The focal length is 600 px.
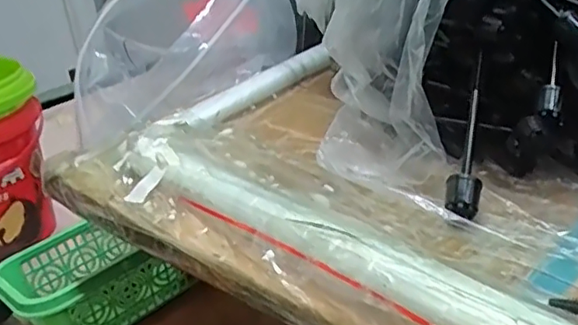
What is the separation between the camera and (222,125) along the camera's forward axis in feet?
1.243

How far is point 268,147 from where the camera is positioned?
0.345 metres

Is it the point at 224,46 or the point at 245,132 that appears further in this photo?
the point at 224,46

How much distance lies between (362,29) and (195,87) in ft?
0.710

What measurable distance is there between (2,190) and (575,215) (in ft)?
1.421

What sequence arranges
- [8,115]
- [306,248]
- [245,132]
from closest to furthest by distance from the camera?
[306,248]
[245,132]
[8,115]

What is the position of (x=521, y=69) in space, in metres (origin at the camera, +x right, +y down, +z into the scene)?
(0.115, -0.046, 0.296)

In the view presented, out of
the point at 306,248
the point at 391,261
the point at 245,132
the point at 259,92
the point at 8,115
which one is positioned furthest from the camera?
the point at 8,115

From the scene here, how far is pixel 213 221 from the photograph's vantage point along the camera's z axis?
0.280 m

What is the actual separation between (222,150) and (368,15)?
0.111 meters

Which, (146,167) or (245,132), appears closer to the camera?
(146,167)

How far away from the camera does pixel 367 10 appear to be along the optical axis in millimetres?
289

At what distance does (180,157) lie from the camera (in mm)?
327

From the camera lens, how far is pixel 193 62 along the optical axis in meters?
0.463

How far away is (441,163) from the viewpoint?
0.284 m

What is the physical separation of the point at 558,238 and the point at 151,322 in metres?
0.292

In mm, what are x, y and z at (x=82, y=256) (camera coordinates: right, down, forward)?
(-160, 73, 467)

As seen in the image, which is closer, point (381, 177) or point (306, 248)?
point (306, 248)

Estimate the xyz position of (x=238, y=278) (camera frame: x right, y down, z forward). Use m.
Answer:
(-0.021, 0.049, 0.254)

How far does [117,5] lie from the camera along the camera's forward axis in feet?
1.694

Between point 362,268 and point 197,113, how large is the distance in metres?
0.192

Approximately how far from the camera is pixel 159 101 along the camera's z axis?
45.4 centimetres
